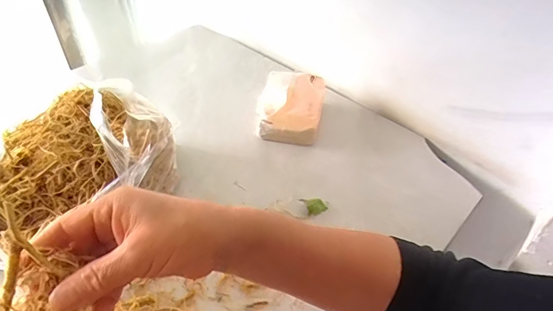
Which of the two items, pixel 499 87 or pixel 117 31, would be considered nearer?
pixel 499 87

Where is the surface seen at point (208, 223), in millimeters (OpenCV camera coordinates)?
(-47, 47, 263)

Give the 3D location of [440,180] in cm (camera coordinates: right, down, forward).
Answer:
(24.0, 3.7, 56.0)

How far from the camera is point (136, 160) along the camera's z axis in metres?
0.435

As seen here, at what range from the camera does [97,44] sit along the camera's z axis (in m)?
1.302

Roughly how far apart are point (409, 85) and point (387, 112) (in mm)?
60

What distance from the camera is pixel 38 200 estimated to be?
0.426m

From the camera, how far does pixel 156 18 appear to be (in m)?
1.176

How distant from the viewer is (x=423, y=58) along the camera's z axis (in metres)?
0.545

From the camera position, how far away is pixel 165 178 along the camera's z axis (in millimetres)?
494

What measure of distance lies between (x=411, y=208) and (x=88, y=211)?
0.405 metres

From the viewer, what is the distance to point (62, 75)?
1.443m

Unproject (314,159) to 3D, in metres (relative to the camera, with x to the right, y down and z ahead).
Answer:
(0.057, 0.006, 0.572)

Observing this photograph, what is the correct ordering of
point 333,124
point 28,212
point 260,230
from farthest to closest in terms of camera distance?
point 333,124, point 28,212, point 260,230

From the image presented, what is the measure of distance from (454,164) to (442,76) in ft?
0.497

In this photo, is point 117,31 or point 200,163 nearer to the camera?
point 200,163

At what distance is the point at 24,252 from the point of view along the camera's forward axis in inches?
9.79

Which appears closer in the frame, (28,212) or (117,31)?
(28,212)

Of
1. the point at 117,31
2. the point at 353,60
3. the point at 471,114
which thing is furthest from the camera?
the point at 117,31

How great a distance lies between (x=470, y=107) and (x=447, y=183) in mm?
113

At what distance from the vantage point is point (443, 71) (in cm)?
51.8

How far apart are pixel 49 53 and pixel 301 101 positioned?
48.72 inches

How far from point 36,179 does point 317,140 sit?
376mm
